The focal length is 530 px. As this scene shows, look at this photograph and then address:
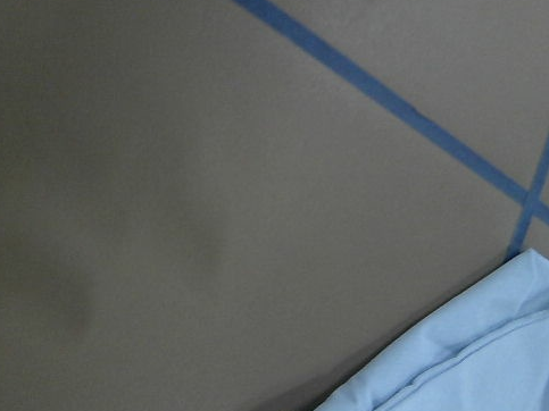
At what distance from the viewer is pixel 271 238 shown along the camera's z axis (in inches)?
8.69

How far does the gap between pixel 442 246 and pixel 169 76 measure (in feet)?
0.503

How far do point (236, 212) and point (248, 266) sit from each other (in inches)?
0.89

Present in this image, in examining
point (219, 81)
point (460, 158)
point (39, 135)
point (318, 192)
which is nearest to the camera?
point (39, 135)

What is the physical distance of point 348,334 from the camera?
23.8 cm

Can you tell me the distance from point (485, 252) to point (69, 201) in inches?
7.98

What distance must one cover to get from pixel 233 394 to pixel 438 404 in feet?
0.351

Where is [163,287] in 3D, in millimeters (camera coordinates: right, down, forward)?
(-42, 31, 201)

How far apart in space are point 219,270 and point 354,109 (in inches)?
3.64

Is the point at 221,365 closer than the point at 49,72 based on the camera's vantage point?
No

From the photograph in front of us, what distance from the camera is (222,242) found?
0.693 feet

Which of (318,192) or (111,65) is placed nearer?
(111,65)

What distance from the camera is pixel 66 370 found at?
187mm

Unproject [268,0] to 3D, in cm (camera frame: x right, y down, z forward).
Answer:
(-0.2, -8.3, 21.7)

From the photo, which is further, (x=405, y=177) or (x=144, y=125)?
(x=405, y=177)

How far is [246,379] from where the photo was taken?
217 millimetres

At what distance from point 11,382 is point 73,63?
112 mm

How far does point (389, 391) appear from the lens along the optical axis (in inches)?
9.64

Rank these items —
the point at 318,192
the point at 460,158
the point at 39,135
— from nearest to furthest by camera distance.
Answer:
the point at 39,135, the point at 318,192, the point at 460,158

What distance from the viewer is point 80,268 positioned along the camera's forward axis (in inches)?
7.41

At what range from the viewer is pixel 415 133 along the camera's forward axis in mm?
251

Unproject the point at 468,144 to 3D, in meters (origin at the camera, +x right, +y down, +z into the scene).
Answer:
(0.098, -0.031, 0.266)

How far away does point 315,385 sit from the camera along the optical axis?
0.230m
